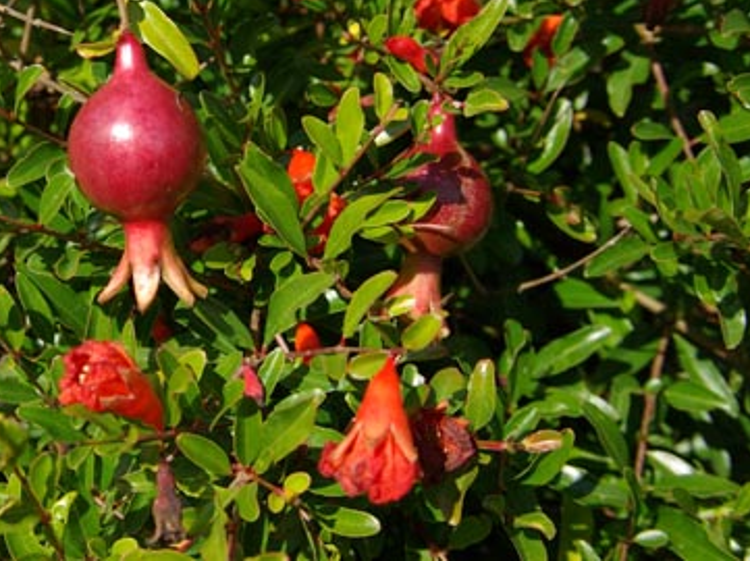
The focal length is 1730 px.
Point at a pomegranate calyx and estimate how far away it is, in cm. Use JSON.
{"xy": [150, 266], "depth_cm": 47.0}
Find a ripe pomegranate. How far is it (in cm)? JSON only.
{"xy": [140, 171], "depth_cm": 44.9}
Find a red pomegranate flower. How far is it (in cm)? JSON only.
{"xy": [377, 445], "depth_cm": 45.3}
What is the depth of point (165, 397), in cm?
45.9
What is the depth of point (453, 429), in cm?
48.7
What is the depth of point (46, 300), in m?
0.540
